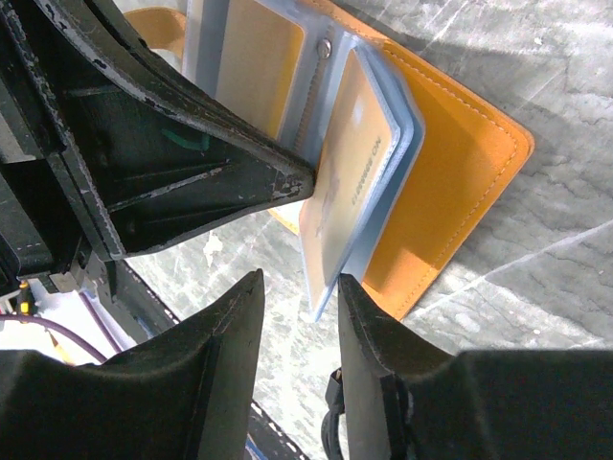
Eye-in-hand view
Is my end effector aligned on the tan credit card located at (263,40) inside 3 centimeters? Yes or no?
No.
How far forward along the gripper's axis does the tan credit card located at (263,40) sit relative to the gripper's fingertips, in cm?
6.9 centimeters.
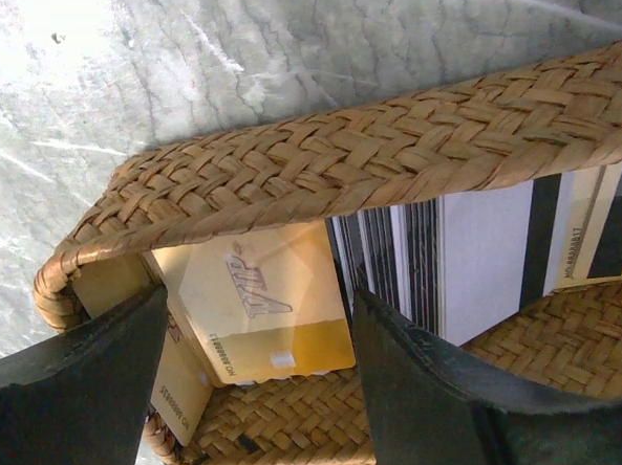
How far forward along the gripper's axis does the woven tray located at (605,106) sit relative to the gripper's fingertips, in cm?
0.6 centimeters.
